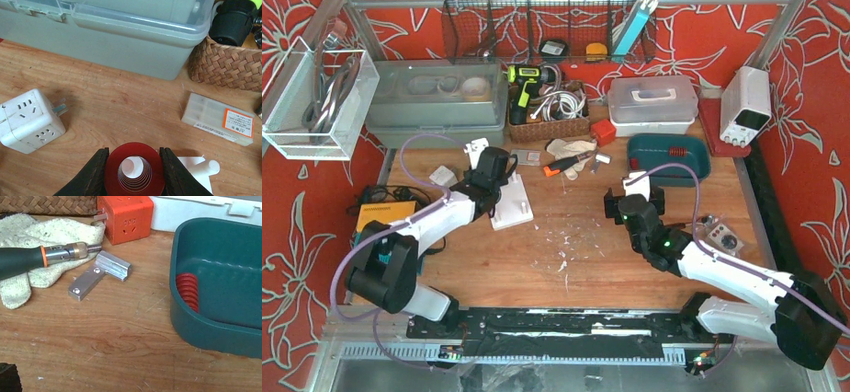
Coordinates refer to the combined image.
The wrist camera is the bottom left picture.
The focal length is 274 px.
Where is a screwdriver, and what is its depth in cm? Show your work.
Pixel: (0, 263)
Endpoints: (11, 247), (15, 276)
Span in the image = √((15 - 11)² + (276 - 247)²) = 29 px
True span ≈ 3.3 cm
Distance from the camera = focal length · true span / span in the image = 274 · 3.3 / 29 = 31.2 cm
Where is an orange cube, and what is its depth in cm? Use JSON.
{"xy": [124, 212], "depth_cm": 34.8}
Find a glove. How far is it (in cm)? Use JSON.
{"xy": [42, 240], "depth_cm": 35.4}
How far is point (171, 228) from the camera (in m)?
0.407
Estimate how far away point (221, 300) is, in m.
0.337
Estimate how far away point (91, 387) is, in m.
0.252
